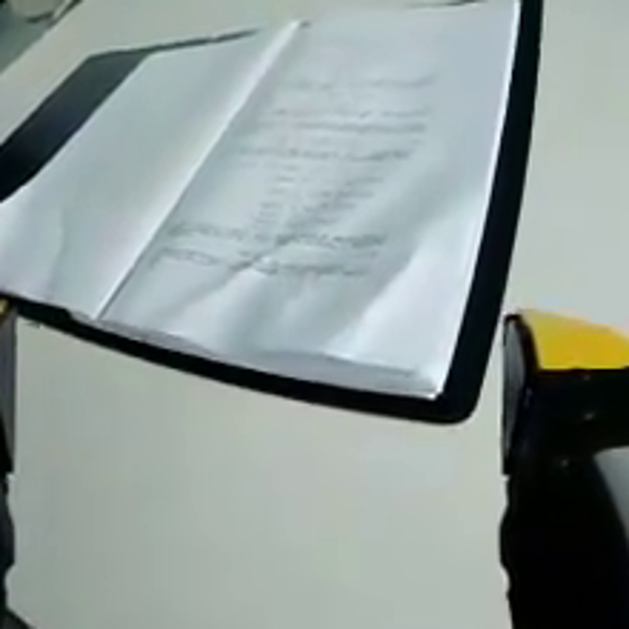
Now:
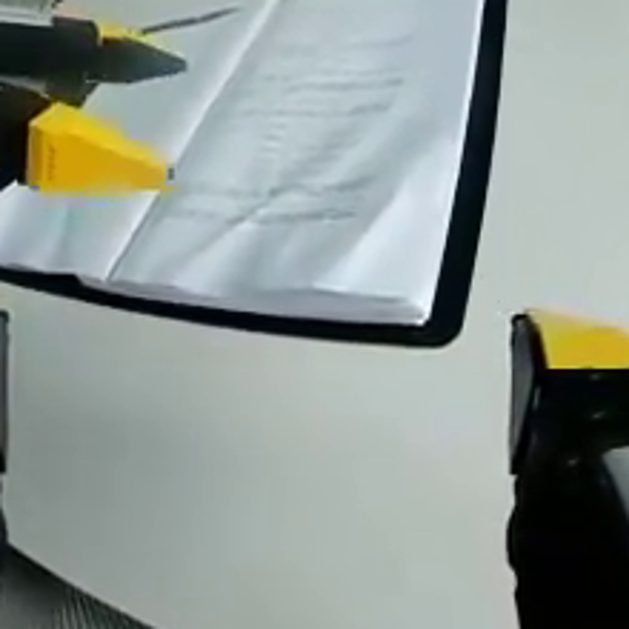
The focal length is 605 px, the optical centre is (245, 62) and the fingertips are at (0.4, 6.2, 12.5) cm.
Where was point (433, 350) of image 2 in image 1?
[446, 426]
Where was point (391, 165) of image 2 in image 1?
[408, 221]
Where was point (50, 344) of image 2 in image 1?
[37, 379]
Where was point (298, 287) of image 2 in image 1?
[304, 349]
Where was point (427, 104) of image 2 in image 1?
[450, 154]
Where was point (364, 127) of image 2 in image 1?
[381, 175]
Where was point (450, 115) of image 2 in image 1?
[474, 169]
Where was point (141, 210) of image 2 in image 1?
[139, 246]
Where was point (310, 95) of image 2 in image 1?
[324, 135]
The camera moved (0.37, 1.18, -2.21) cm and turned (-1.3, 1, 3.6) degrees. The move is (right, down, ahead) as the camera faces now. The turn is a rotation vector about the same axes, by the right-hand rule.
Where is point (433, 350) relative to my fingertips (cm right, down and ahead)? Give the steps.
Match in image 1: (446, 426)
Lens distortion: too large to triangulate
Depth by eye ~ 21.5 cm
Right of the camera ~ 7.5 cm
Down from the camera ~ 11.6 cm
Offset = (right, down, depth) - fingertips = (7.5, 11.6, 21.5) - (0.4, 6.2, 12.5) = (7.1, 5.4, 9.0) cm
Between the fingers? no
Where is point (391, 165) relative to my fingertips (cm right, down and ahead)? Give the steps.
Match in image 1: (408, 221)
Lens distortion: too large to triangulate
Depth by eye ~ 29.7 cm
Right of the camera ~ 7.4 cm
Down from the camera ~ 5.2 cm
Offset = (right, down, depth) - fingertips = (7.4, 5.2, 29.7) - (0.4, 6.2, 12.5) = (7.0, -1.0, 17.2) cm
Between the fingers? no
